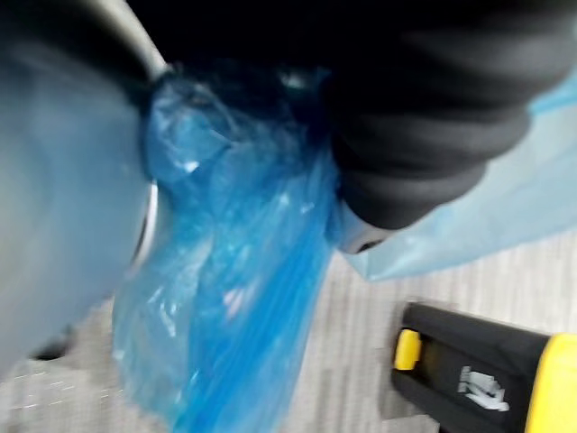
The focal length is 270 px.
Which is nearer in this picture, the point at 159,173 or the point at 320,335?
the point at 159,173

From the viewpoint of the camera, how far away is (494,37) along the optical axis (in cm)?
3.6

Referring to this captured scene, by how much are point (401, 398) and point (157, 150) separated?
43.31 inches

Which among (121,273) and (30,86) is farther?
(121,273)

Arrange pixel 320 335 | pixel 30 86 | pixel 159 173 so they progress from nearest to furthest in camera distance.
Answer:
pixel 30 86
pixel 159 173
pixel 320 335

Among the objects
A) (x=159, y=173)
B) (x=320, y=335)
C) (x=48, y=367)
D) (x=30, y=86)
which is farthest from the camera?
(x=320, y=335)

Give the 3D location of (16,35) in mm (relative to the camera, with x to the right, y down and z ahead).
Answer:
(-65, -44, 61)

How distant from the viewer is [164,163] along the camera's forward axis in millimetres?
73

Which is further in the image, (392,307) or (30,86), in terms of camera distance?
(392,307)

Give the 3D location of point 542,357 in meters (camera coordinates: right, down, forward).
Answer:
(0.506, 0.276, 0.559)

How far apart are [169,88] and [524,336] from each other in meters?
0.832

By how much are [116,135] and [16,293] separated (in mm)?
38

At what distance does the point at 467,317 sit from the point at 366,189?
879 mm

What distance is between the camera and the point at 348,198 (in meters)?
0.066

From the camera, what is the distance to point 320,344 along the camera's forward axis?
75.4 centimetres

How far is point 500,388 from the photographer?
0.614 metres

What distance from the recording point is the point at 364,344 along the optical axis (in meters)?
0.826

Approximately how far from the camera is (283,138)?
7.0 cm

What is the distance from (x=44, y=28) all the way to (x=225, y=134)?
5.2 cm

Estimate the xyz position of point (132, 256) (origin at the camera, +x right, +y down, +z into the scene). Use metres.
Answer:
(-0.049, 0.010, 0.081)

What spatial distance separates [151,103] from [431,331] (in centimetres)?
91.6

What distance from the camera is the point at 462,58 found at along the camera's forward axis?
3.8 centimetres

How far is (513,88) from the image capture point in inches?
1.58
